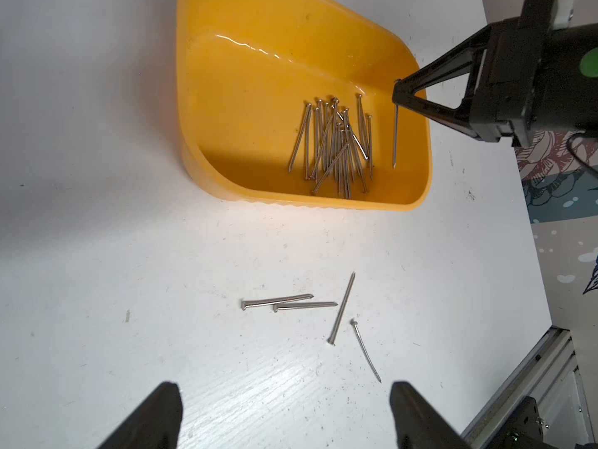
**What advance is still needed to bring the fingertips level with the held nail @ (x=395, y=132)? Measure in centimeters.**
Roughly 25.3 centimetres

**How far from the tips of my gripper is the storage box @ (x=259, y=98)? Measure in centimeters.**
Roughly 24.3 centimetres

**to reach the held nail @ (x=395, y=132) do the jaws go right?**
Yes

